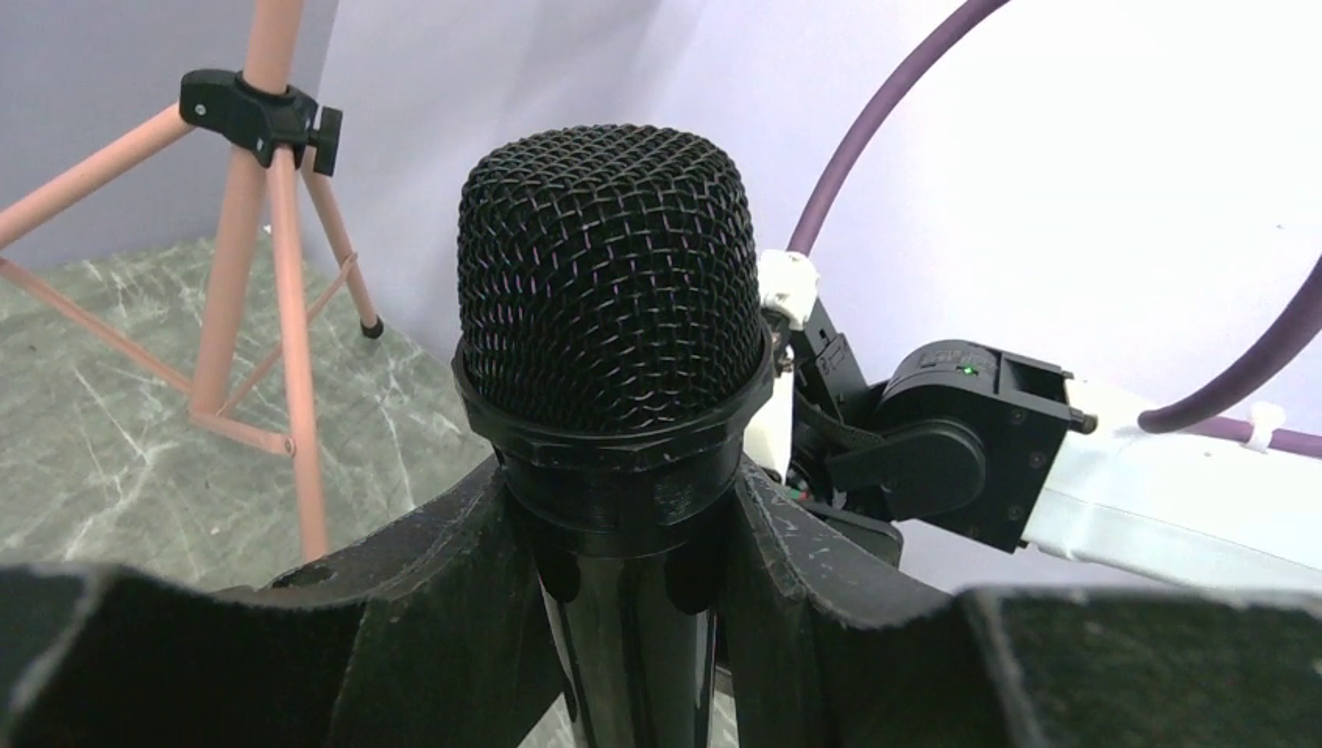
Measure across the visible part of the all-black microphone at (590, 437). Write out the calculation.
True span ≈ 3.8 cm
Edge pixels: (485, 437), (741, 437)
Apparent span = 741 - 485 = 256 px
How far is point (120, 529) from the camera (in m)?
0.407
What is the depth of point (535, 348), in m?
0.091
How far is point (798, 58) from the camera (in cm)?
48.9
